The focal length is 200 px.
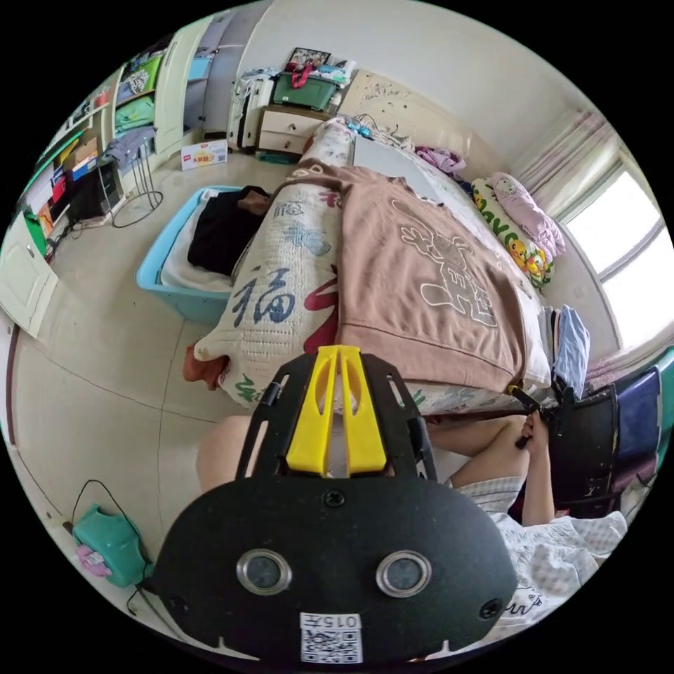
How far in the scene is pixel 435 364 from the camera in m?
0.417

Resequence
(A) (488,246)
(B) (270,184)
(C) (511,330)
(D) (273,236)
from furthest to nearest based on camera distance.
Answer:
1. (B) (270,184)
2. (A) (488,246)
3. (C) (511,330)
4. (D) (273,236)

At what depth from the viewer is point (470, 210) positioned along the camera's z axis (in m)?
1.293

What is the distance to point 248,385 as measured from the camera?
358mm

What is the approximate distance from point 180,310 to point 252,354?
27.10 inches

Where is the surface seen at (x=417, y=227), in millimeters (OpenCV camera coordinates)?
(285, -426, 624)

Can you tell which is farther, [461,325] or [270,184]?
[270,184]

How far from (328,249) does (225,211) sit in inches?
25.46

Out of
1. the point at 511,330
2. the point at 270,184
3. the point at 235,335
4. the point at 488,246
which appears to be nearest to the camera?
the point at 235,335

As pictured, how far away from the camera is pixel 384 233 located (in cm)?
51.2

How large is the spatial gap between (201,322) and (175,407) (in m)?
0.427

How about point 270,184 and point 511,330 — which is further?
point 270,184

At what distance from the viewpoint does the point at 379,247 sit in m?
0.466

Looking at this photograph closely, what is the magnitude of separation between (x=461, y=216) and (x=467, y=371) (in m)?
1.203

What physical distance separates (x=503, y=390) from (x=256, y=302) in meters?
0.887

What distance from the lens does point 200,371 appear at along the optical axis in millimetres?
471

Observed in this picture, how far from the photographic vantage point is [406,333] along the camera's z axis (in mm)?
384

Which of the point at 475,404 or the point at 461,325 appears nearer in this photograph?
the point at 461,325

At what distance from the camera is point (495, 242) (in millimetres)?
1206

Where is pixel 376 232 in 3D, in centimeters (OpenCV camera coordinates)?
(10.2, -31.1, 50.1)

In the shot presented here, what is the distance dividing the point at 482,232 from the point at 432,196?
1.794 ft

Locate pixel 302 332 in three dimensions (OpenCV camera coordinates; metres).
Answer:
(-0.063, -0.017, 0.328)

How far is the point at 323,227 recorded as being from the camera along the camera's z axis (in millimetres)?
466
